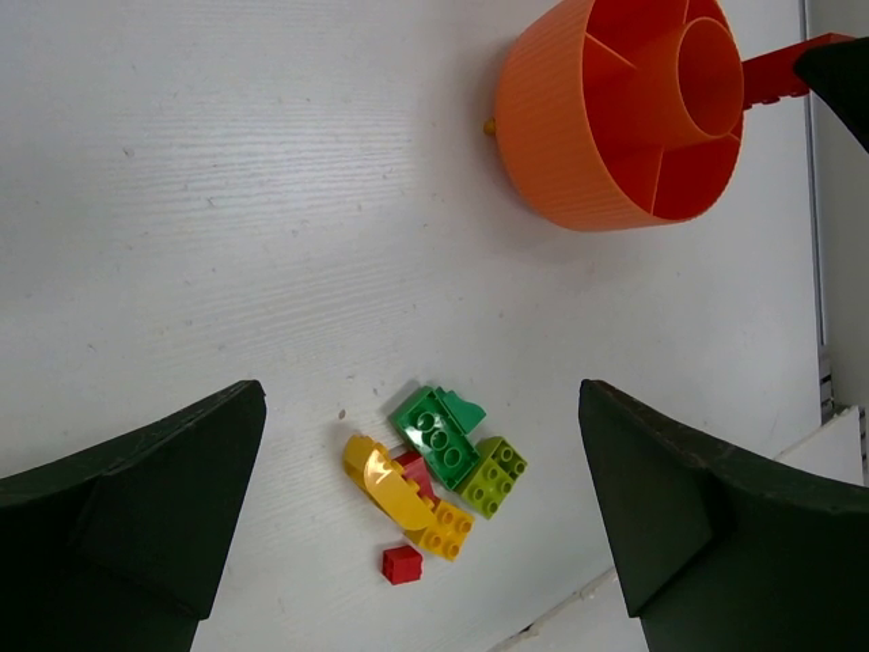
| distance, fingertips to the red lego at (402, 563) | 21.4 cm |
